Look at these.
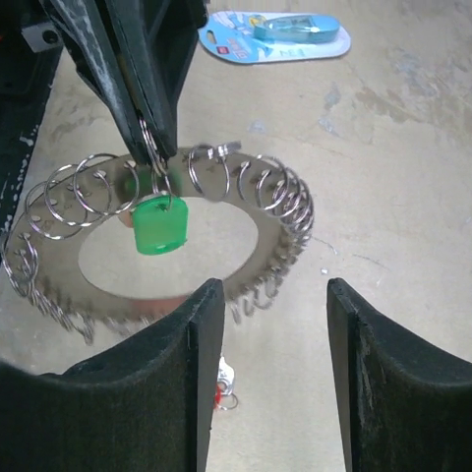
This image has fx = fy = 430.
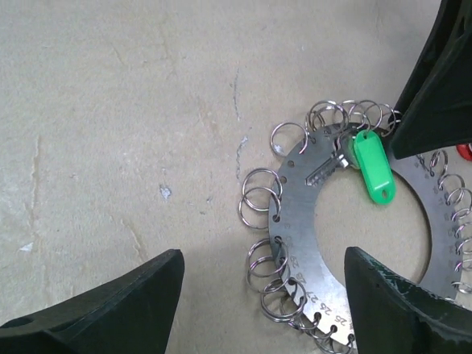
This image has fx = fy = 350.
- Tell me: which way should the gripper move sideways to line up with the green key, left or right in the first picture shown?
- Left.
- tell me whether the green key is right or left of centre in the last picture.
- Right.
